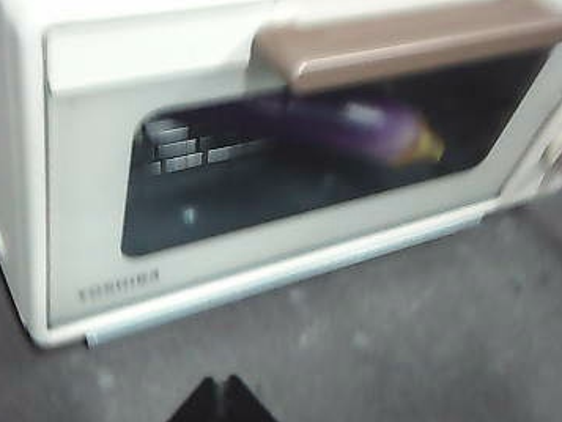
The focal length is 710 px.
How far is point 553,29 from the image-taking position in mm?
296

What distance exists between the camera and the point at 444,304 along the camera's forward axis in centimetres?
44.6

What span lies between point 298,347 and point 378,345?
0.157 ft

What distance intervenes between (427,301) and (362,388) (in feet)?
0.27

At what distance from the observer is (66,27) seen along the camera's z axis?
209 mm

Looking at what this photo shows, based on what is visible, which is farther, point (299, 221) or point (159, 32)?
point (299, 221)

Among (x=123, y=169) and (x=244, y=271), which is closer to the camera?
(x=123, y=169)

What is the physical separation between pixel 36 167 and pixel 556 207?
0.41 metres

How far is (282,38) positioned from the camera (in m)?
0.25

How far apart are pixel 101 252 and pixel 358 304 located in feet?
0.60

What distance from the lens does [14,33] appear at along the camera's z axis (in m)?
0.21

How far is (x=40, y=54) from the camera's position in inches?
8.36

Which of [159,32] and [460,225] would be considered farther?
[460,225]

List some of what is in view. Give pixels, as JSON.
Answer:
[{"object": "eggplant", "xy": [351, 125]}]

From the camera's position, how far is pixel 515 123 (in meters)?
0.41

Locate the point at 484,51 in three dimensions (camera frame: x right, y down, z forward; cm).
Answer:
(7.6, -6.1, 28.0)

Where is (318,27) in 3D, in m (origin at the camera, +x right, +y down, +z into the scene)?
(0.013, -0.065, 0.256)

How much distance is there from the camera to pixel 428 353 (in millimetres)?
417
